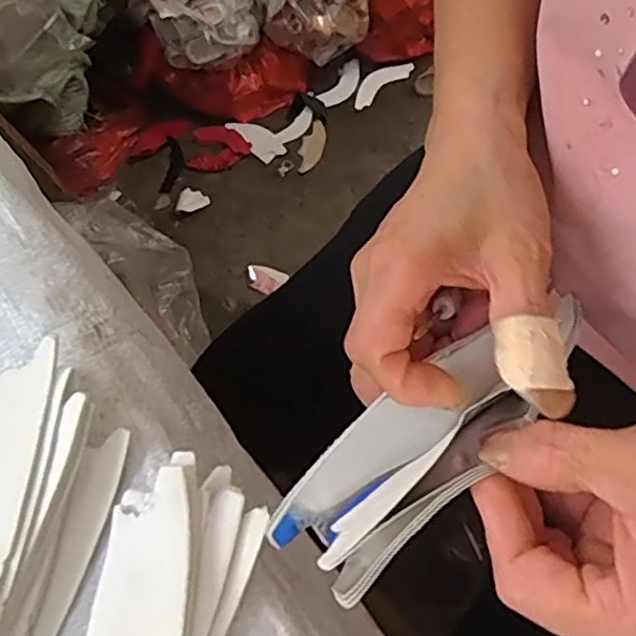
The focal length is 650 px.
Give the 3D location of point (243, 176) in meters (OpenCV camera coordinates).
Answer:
(-0.129, -0.254, 1.112)

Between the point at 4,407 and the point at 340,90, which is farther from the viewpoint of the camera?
the point at 340,90

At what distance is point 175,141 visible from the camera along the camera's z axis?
1.16 metres

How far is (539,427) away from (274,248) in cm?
89.0

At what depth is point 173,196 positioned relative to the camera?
1.13 metres

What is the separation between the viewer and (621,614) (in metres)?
0.19

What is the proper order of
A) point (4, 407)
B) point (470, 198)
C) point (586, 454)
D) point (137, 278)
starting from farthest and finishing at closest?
point (137, 278) > point (4, 407) > point (470, 198) > point (586, 454)

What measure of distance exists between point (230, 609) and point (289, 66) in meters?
1.01

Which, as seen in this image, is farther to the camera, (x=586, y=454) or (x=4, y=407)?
(x=4, y=407)

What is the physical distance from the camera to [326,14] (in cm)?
100.4

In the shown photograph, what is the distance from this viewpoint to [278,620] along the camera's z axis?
25.9 centimetres

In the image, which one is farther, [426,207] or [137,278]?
[137,278]

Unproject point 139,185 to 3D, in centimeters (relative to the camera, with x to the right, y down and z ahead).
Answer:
(-31.1, -24.0, 113.4)

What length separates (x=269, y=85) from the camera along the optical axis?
3.650 feet

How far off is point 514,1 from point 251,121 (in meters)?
0.94

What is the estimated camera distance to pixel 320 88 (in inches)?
45.43

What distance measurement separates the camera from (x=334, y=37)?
1.03 meters

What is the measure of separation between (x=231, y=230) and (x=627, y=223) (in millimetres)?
885

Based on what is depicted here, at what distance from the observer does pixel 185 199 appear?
3.595 ft

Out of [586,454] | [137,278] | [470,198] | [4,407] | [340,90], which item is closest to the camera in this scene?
[586,454]

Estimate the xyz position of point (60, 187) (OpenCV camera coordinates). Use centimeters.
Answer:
(-38.0, -20.1, 96.5)

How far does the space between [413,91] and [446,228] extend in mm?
1005

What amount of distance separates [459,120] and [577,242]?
7.2 cm
